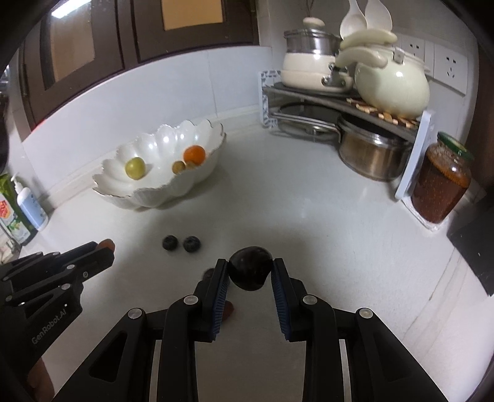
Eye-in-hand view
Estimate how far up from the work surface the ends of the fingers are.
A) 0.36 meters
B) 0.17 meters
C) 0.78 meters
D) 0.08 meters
D

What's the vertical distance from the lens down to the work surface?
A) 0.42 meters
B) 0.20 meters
B

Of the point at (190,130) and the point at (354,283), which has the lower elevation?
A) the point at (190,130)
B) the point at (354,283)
B

